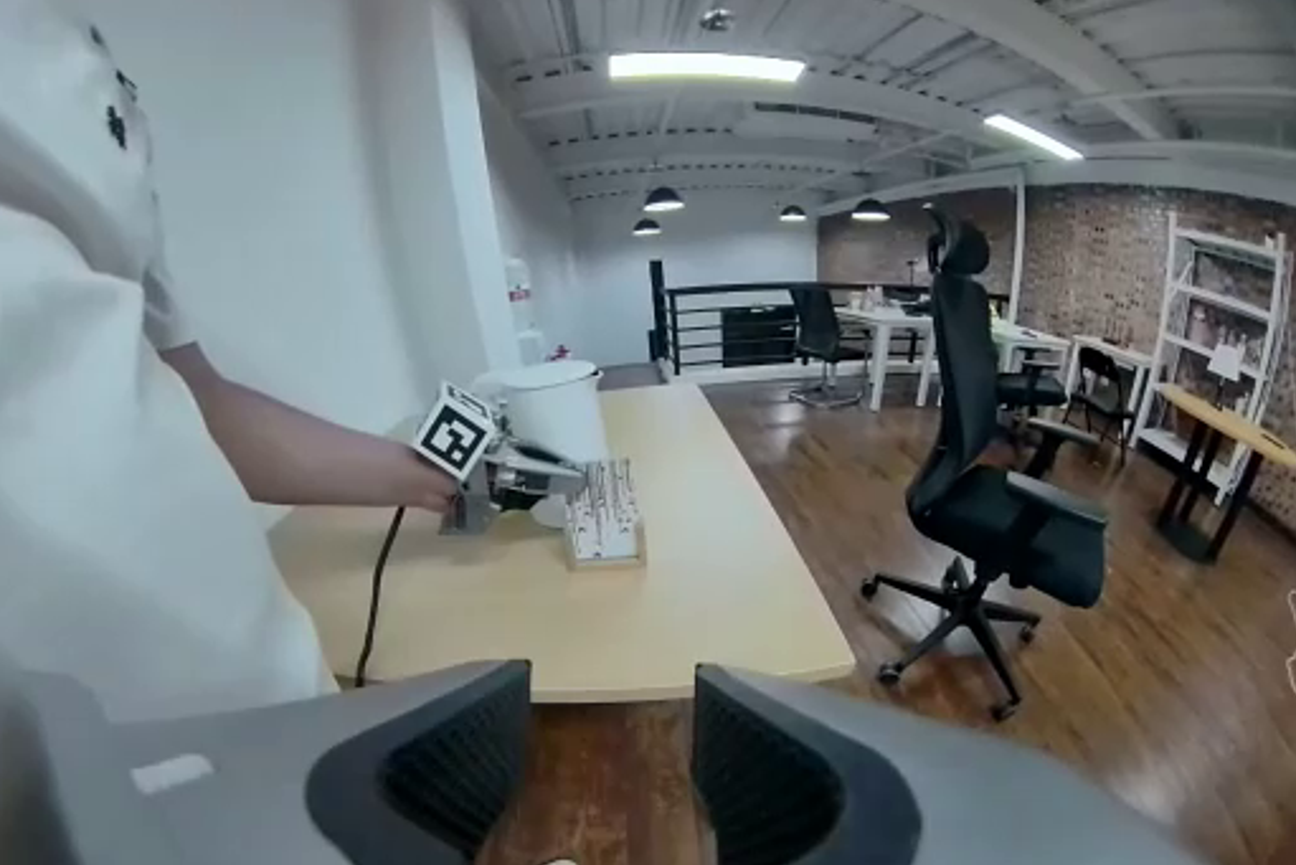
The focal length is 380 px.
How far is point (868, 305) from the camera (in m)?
2.527
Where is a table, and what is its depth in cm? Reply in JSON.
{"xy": [683, 594], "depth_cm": 42.3}
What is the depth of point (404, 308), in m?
1.220
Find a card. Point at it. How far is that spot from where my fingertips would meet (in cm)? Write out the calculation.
Where the fingertips would meet: pixel (587, 660), depth: about 10.7 cm
Card: pixel (609, 508), depth: about 46.0 cm
Forward = object depth - fingertip depth = 46.0 - 10.7 = 35.3 cm
Right of the fingertips: about 0.5 cm
Down from the fingertips: about -1.9 cm
Total distance = sqrt(forward^2 + right^2 + down^2) = sqrt(35.3^2 + 0.5^2 + (-1.9)^2) = 35.4 cm
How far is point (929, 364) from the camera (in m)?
2.442
